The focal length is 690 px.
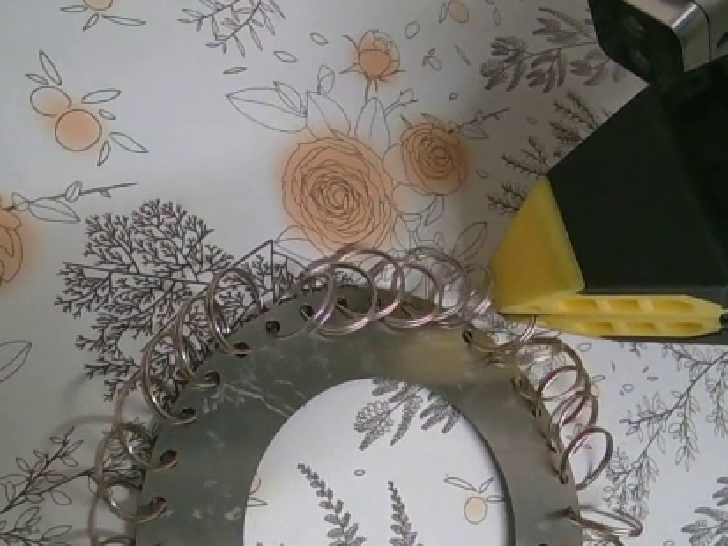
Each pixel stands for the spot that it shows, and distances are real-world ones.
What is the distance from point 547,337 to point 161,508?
140 mm

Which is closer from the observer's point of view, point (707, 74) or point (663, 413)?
point (707, 74)

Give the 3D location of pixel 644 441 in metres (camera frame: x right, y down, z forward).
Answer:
(0.100, 0.060, 0.248)

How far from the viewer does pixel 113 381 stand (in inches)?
6.46

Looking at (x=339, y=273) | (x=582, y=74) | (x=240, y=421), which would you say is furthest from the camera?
(x=582, y=74)

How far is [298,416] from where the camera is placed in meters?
0.185

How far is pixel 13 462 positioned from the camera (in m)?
0.147

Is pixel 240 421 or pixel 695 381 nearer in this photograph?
pixel 240 421

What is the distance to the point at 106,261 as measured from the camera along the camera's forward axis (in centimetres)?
17.2

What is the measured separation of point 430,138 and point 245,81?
0.218 feet

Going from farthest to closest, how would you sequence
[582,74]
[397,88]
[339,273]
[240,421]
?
[582,74], [397,88], [339,273], [240,421]

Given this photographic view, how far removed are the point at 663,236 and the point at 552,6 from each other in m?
0.155

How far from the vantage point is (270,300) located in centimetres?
19.2

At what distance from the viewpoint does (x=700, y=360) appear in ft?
0.905

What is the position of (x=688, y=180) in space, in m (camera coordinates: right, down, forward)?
(0.081, -0.023, 0.179)

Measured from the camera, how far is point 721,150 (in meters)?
0.185

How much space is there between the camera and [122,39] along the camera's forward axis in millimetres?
194

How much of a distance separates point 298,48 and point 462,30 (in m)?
0.072

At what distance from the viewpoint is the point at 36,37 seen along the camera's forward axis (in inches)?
7.13

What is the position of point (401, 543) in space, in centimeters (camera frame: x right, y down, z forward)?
(1.0, 7.6, 18.9)

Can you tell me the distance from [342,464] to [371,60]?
0.439ft

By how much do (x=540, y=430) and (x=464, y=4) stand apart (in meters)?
0.159

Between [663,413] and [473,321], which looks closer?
[473,321]
